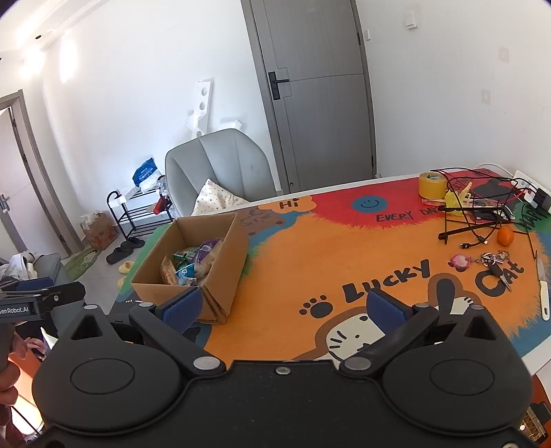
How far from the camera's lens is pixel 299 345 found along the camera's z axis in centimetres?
33.2

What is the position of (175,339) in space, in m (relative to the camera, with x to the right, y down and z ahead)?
(-0.031, 0.033, 0.065)

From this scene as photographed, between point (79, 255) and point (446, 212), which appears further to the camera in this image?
point (79, 255)

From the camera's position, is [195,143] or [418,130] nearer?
[195,143]

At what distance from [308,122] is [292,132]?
148 millimetres

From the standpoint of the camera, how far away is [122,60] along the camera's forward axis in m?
1.449

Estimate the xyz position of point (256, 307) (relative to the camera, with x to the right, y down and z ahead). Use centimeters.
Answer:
(-4.3, 13.1, 40.5)

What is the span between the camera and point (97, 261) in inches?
76.88

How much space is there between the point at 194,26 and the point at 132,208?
1.696 m

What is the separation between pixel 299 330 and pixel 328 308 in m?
0.058

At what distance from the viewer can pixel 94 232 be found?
2.007 meters

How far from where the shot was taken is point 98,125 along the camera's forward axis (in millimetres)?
1718

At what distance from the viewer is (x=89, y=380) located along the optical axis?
1.53 inches

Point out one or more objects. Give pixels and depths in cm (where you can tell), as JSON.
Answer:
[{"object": "white-handled knife", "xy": [543, 289]}, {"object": "snack packets", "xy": [188, 259]}, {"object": "yellow tape roll", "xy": [432, 184], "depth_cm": 54.7}, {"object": "box", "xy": [220, 276], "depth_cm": 37.6}]

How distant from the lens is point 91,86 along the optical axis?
1.512 metres

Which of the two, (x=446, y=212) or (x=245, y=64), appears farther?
(x=245, y=64)

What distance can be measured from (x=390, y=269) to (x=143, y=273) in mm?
425

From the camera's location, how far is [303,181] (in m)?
2.128
